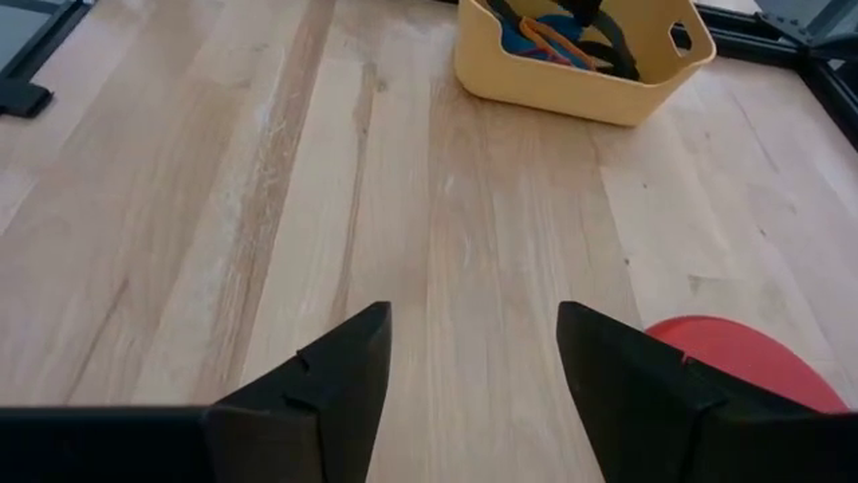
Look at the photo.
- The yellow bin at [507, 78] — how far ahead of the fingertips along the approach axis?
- about 27.2 cm
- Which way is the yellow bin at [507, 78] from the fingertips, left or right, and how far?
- right: 5.0 cm
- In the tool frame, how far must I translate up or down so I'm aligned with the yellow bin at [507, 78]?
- up: 5.7 cm
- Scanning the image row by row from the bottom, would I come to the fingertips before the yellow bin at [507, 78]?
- yes
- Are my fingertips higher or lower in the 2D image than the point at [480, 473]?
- higher
